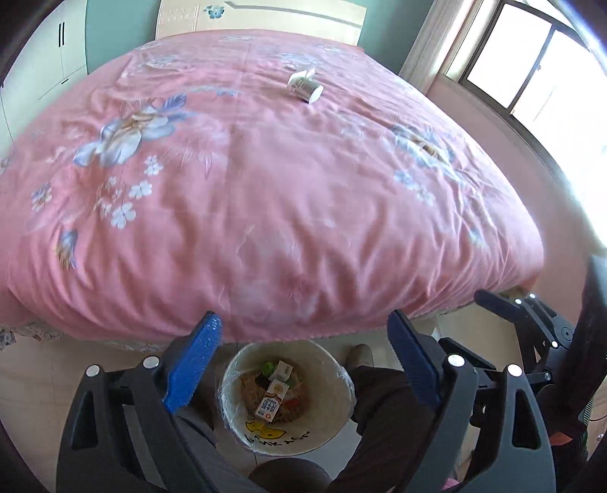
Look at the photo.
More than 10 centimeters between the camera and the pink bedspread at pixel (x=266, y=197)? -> Yes
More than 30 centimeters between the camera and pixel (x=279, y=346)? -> Yes
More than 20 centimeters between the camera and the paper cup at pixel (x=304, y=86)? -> Yes
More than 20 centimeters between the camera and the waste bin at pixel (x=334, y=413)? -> Yes
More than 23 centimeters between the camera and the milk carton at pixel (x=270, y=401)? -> Yes
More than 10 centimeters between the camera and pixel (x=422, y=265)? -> Yes
